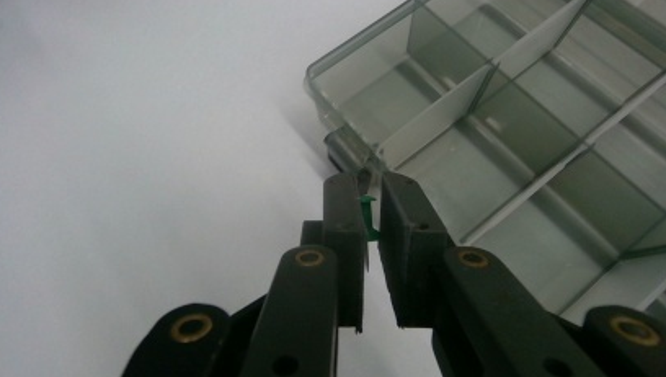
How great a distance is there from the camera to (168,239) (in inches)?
6.90

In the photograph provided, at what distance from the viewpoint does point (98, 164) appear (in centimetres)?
19.1

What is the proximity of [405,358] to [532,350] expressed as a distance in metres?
0.11

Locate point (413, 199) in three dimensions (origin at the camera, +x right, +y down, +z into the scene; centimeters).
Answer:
(2.0, 0.3, 8.6)

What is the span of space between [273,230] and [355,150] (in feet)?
0.19

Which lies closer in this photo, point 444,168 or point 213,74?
point 444,168

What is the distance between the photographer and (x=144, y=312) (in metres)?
0.17

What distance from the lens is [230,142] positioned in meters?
0.19

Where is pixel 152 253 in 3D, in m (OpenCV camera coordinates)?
(-0.089, 0.032, 0.174)

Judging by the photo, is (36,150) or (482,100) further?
(36,150)

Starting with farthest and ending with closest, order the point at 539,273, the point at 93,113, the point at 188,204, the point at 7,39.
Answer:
the point at 7,39, the point at 93,113, the point at 188,204, the point at 539,273

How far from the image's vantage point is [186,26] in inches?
8.55

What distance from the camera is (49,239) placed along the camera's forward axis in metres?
0.18

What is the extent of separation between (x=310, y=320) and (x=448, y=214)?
126 mm

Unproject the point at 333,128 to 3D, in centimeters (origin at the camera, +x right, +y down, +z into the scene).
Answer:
(0.0, -2.6, 15.1)

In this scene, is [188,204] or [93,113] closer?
[188,204]

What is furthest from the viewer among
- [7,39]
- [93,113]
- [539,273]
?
[7,39]

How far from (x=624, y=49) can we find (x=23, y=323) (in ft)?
1.10

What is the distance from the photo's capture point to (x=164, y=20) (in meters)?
0.22

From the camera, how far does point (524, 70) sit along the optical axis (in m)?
0.19

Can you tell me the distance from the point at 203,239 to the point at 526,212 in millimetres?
155

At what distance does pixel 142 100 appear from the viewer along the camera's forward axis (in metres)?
0.20

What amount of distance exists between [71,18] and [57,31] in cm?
1.2
